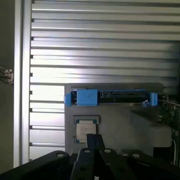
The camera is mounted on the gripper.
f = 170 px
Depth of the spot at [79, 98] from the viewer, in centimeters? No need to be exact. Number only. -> 21
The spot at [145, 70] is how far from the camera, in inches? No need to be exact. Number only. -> 15
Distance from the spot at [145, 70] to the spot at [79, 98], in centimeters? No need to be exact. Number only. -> 22
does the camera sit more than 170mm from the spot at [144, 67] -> yep
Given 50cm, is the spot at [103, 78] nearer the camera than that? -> yep
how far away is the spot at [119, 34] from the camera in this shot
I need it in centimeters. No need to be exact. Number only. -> 37
